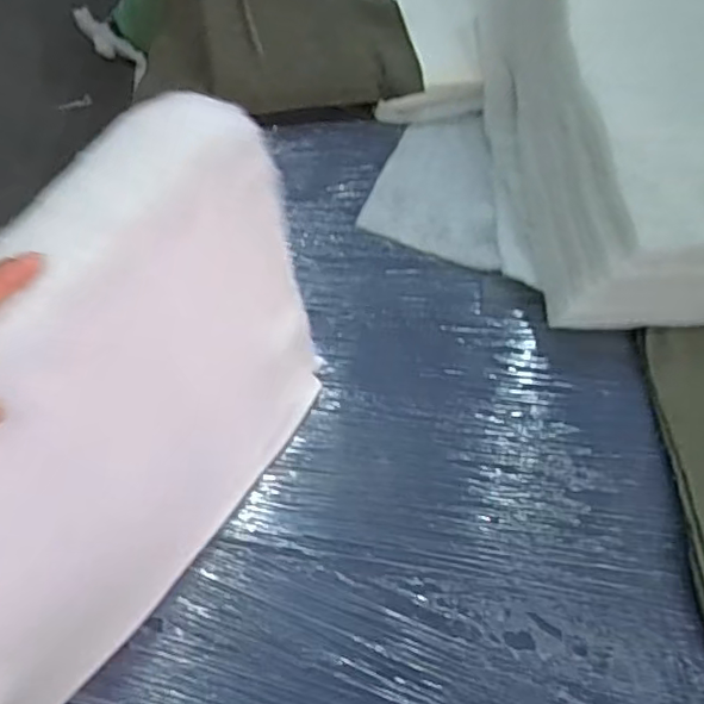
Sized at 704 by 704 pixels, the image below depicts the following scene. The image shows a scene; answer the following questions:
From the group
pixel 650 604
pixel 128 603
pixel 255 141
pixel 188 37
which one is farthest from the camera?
pixel 188 37

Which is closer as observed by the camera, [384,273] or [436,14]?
[384,273]

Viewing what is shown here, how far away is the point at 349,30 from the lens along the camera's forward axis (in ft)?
3.067

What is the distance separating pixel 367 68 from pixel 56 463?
0.669 m

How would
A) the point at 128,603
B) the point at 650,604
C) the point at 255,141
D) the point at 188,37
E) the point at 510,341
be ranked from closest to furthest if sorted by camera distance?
1. the point at 255,141
2. the point at 128,603
3. the point at 650,604
4. the point at 510,341
5. the point at 188,37

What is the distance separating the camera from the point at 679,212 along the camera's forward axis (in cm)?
77.3

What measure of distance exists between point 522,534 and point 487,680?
0.481 ft

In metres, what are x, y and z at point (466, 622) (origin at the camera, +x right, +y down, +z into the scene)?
(0.112, 0.265, 0.719)

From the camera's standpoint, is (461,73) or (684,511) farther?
(461,73)

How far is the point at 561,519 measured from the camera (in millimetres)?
782

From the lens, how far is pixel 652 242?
76.6 cm

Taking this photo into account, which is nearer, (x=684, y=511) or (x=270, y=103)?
(x=684, y=511)

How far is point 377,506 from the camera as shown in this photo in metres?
0.761

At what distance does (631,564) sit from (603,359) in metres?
0.227

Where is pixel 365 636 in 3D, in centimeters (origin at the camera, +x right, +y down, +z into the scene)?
(1.2, 27.8, 71.2)

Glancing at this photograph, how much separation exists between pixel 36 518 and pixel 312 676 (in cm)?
32.6

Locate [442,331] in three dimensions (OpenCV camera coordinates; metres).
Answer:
(0.109, -0.026, 0.859)

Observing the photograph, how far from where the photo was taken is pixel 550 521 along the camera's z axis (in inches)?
30.67

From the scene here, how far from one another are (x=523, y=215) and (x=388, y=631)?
1.663ft

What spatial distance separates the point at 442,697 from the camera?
696 millimetres

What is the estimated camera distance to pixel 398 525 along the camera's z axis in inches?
29.71

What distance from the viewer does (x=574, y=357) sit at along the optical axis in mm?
847

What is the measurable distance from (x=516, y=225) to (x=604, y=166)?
130mm
